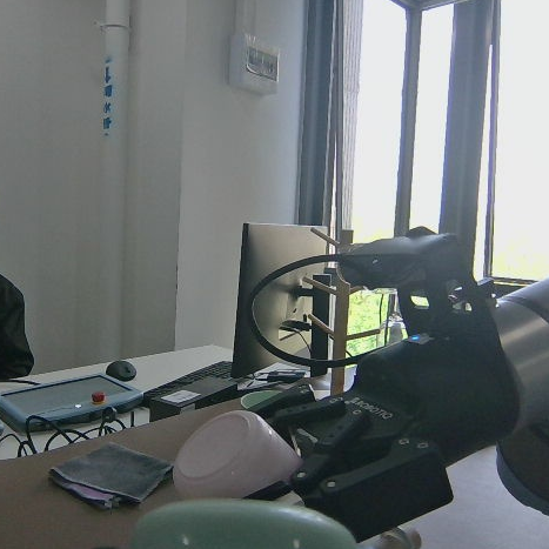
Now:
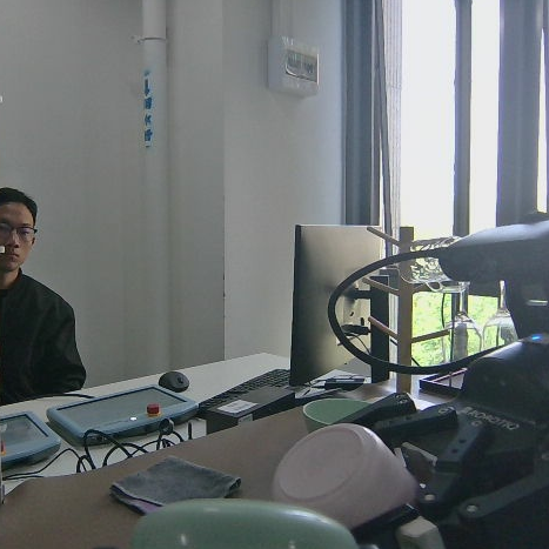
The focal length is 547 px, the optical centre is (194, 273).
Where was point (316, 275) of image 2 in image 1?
[261, 273]
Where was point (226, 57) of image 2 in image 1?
[188, 50]
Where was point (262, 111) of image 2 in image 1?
[222, 106]
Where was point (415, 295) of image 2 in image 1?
[357, 295]
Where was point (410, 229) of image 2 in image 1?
[350, 233]
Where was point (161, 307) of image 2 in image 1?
[114, 296]
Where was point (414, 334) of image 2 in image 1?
[353, 331]
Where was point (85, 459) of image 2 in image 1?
[26, 444]
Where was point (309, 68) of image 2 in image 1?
[270, 67]
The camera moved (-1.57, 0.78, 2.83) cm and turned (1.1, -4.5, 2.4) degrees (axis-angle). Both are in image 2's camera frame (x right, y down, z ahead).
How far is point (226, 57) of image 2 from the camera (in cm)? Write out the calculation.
Same point in image 1: (188, 50)
Lens distortion: small
Corrected for the turn = (188, 50) rotated by (-1.1, 4.5, -2.4) degrees = (222, 61)
Parallax in x = 222 - 226 = -4 px, too small to triangulate
Estimated depth ~ 256.9 cm
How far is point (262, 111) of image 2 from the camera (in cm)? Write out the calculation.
Same point in image 1: (222, 106)
Lens distortion: small
Corrected for the turn = (222, 106) rotated by (-1.1, 4.5, -2.4) degrees = (258, 114)
Parallax in x = 258 - 262 = -4 px, too small to triangulate
Estimated depth ~ 275.4 cm
